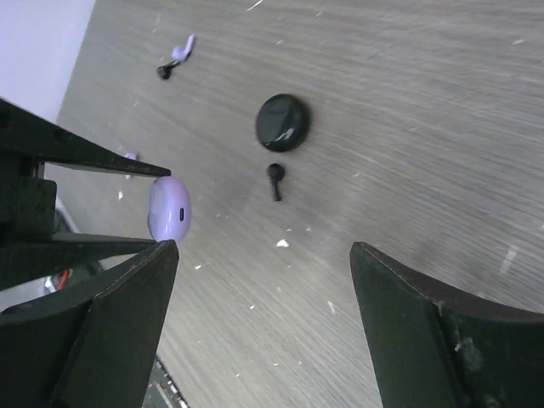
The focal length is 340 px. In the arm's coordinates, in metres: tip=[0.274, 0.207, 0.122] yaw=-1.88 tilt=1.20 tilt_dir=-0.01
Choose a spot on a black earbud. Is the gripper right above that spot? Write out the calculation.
Black earbud: pixel (276, 170)
Spot straight below the gripper: (358, 260)
Error right in the image ≈ -0.061 m
Error up in the image ≈ 0.076 m
Image right, in the arm's axes = (cos(yaw), sin(yaw)) = (cos(-1.88), sin(-1.88)) = (-0.304, -0.953)
Image up, in the arm's axes = (-sin(yaw), cos(yaw)) = (0.953, -0.304)
Move = error right * image right + error up * image up = -0.061 * (-0.304, -0.953) + 0.076 * (0.953, -0.304) = (0.091, 0.035) m
New position = tip + move = (0.274, 0.207) + (0.091, 0.035) = (0.365, 0.242) m
Length of the move = sqrt(0.091^2 + 0.035^2) = 0.097 m
Lined up (within 0.02 m)? 0.097 >= 0.02, so no
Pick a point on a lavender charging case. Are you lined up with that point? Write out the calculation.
Lavender charging case: pixel (168, 217)
Spot straight below the gripper: (358, 260)
Error right in the image ≈ -0.089 m
Error up in the image ≈ 0.027 m
Image right, in the arm's axes = (cos(yaw), sin(yaw)) = (cos(-1.88), sin(-1.88)) = (-0.304, -0.953)
Image up, in the arm's axes = (-sin(yaw), cos(yaw)) = (0.953, -0.304)
Move = error right * image right + error up * image up = -0.089 * (-0.304, -0.953) + 0.027 * (0.953, -0.304) = (0.053, 0.077) m
New position = tip + move = (0.274, 0.207) + (0.053, 0.077) = (0.327, 0.284) m
Length of the move = sqrt(0.053^2 + 0.077^2) = 0.093 m
Lined up (within 0.02 m)? 0.093 >= 0.02, so no
